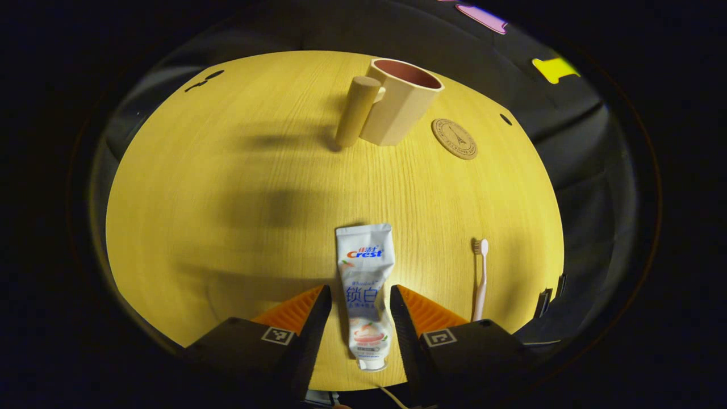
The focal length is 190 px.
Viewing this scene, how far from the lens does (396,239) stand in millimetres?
163

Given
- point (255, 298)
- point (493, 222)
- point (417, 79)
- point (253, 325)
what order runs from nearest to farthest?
point (253, 325)
point (255, 298)
point (417, 79)
point (493, 222)

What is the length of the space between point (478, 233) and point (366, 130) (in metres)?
0.191

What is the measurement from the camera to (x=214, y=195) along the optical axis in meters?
0.133

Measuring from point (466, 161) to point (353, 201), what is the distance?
192 mm

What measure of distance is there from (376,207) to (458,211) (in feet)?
0.341

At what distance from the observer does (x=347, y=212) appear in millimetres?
161

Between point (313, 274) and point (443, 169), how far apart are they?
20.2cm

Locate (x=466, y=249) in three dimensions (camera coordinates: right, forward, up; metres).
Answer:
(0.117, 0.176, -0.054)

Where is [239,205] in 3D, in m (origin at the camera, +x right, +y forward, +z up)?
(-0.110, 0.137, 0.002)

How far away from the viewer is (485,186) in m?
0.226

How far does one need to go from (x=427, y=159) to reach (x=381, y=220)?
4.48 inches

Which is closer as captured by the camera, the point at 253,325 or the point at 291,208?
the point at 253,325

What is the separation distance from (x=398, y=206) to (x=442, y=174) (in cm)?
8.5

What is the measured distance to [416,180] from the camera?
19.3 centimetres

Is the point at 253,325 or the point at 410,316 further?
the point at 410,316

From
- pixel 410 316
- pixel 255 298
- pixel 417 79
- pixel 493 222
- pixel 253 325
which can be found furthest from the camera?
pixel 493 222

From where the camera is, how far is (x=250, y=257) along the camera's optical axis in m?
0.126

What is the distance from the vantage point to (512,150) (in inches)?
12.15

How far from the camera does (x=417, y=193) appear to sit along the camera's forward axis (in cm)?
18.7

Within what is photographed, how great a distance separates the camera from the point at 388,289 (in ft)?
0.476

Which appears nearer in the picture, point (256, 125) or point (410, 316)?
point (410, 316)

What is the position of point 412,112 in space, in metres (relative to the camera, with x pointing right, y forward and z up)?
(0.046, 0.143, 0.100)
